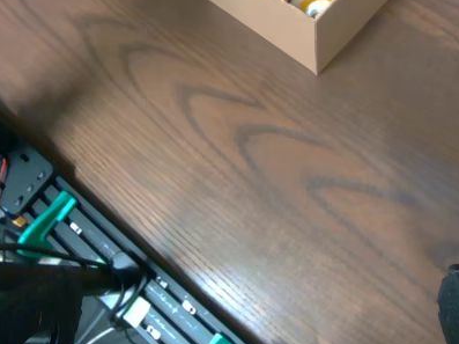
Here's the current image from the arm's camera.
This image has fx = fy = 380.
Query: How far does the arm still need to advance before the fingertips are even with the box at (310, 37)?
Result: 329 millimetres.
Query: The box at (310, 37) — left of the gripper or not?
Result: No.
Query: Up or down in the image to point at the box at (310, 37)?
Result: Up.
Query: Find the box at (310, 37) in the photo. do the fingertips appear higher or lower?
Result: Lower.
